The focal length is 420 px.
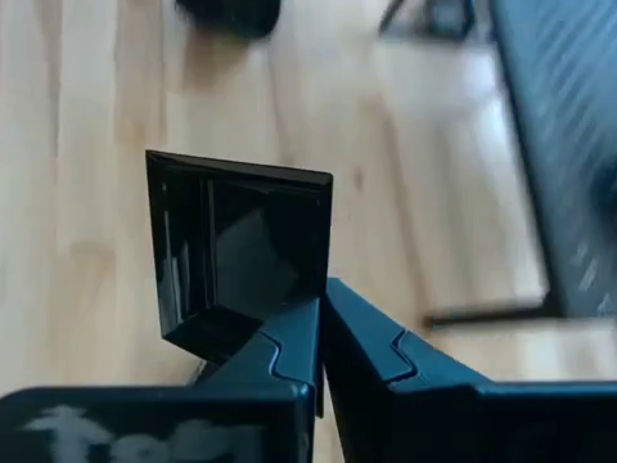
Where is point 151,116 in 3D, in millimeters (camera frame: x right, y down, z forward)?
(-137, -100, 355)

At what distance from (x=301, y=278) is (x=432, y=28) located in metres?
0.451

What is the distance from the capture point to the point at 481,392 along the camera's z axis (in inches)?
1.47

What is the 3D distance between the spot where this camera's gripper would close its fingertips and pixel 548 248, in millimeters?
197

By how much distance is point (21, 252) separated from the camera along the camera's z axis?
0.985ft

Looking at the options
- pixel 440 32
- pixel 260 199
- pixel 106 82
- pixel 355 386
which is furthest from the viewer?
pixel 440 32

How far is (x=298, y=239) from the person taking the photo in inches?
4.36

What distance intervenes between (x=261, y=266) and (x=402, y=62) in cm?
39.4

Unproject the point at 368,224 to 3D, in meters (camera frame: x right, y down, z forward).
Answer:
(0.054, -0.007, 0.389)

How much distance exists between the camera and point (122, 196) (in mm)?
332

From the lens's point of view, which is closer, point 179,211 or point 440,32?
point 179,211

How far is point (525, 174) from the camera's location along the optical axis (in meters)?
0.268

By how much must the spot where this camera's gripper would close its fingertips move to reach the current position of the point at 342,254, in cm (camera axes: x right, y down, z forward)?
(2.5, 0.2, 26.5)

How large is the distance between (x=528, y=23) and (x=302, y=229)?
0.274 metres

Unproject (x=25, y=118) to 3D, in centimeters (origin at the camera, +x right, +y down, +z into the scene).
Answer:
(-22.9, -9.1, 32.4)

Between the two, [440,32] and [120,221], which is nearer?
[120,221]

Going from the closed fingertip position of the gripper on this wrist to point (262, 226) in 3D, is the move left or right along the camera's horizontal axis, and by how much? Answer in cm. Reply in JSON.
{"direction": "left", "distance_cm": 1.8}

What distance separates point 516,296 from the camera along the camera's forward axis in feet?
1.365

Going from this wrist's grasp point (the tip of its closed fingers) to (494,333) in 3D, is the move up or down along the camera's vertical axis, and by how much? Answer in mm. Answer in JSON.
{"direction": "down", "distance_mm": 77}

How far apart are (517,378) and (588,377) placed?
82 millimetres

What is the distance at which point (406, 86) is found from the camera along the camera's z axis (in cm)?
44.2

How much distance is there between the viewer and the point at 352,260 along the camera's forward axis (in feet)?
1.233

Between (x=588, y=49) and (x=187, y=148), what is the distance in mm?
311

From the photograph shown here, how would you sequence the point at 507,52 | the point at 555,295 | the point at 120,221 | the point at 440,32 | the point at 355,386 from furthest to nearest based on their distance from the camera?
the point at 440,32, the point at 120,221, the point at 507,52, the point at 555,295, the point at 355,386

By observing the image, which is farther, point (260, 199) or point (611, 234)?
point (611, 234)

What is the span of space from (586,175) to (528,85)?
0.068 m

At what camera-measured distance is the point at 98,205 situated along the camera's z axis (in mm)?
324
